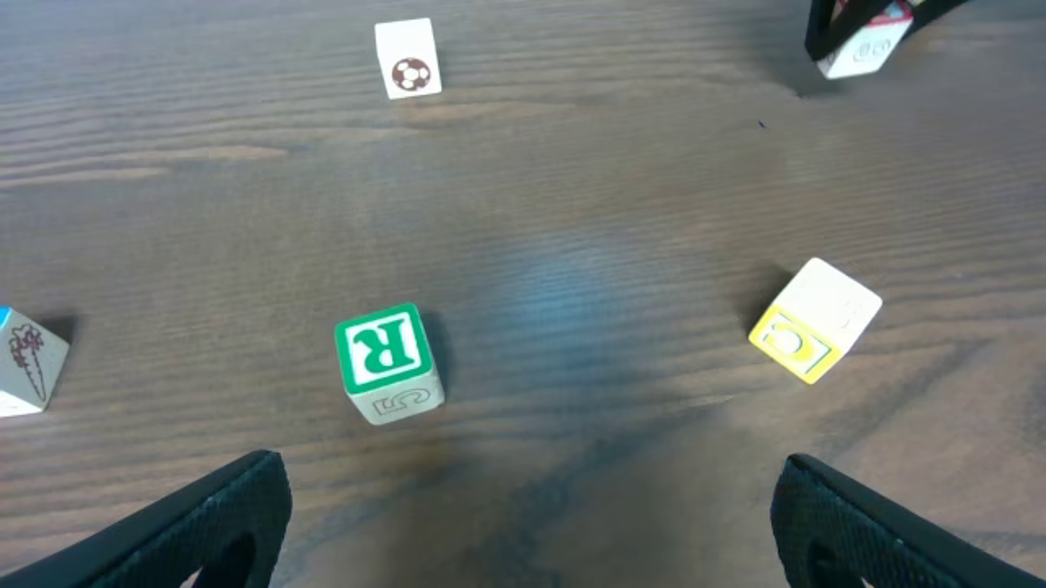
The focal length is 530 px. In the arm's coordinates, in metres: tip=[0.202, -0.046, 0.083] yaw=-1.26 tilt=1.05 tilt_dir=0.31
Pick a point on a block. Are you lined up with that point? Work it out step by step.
Block: pixel (819, 316)
Going straight down, the gripper lands at: (524, 559)
Error right in the image ≈ 0.105 m
Error up in the image ≈ 0.075 m
Image right, in the arm's axes = (cos(yaw), sin(yaw)) = (cos(-1.26), sin(-1.26)) = (0.306, -0.952)
Image up, in the arm's axes = (-sin(yaw), cos(yaw)) = (0.952, 0.306)
Move = error right × image right + error up × image up = 0.105 × (0.306, -0.952) + 0.075 × (0.952, 0.306) = (0.104, -0.077) m
Target = tip + move = (0.202, -0.046) + (0.104, -0.077) = (0.306, -0.123) m
Distance to move = √(0.104² + (-0.077)²) = 0.129 m
Lined up (within 0.02 m)? 0.129 ≥ 0.02, so no
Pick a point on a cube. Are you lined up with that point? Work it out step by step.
Cube: pixel (35, 351)
Going straight down, the gripper lands at: (524, 559)
Error right in the image ≈ -0.190 m
Error up in the image ≈ 0.068 m
Image right, in the arm's axes = (cos(yaw), sin(yaw)) = (cos(-1.26), sin(-1.26)) = (0.306, -0.952)
Image up, in the arm's axes = (-sin(yaw), cos(yaw)) = (0.952, 0.306)
Move = error right × image right + error up × image up = -0.190 × (0.306, -0.952) + 0.068 × (0.952, 0.306) = (0.007, 0.202) m
Target = tip + move = (0.202, -0.046) + (0.007, 0.202) = (0.209, 0.156) m
Distance to move = √(0.007² + 0.202²) = 0.202 m
Lined up (within 0.02 m)? 0.202 ≥ 0.02, so no
